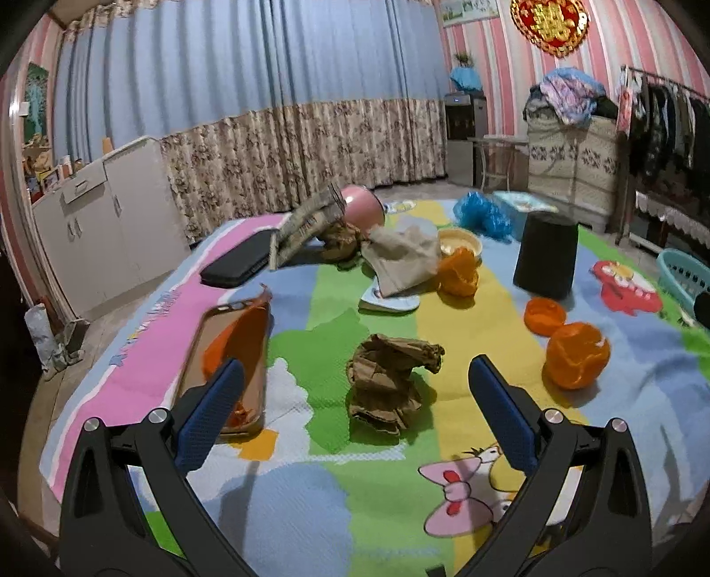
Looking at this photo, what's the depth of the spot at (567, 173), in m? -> approx. 1.47 m
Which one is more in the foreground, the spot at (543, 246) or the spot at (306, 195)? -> the spot at (543, 246)
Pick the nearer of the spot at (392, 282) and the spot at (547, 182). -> the spot at (392, 282)
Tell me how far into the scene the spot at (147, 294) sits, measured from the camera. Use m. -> approx. 1.40 m
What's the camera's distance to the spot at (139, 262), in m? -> approx. 1.30 m
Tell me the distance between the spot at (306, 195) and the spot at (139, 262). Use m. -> approx. 1.53 m
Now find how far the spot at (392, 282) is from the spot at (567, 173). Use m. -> approx. 2.14 m
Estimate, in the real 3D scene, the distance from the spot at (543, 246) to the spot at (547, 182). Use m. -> approx. 2.13 m
